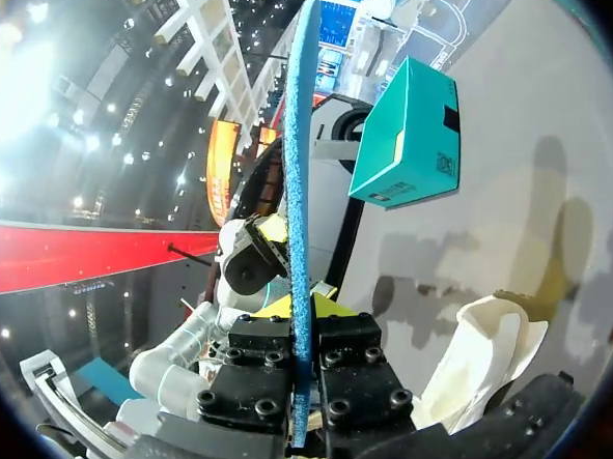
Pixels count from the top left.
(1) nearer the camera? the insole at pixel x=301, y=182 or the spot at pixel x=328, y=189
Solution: insole at pixel x=301, y=182
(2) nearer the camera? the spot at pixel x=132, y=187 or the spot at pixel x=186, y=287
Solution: spot at pixel x=132, y=187
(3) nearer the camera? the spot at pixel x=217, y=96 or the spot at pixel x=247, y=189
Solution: spot at pixel x=247, y=189
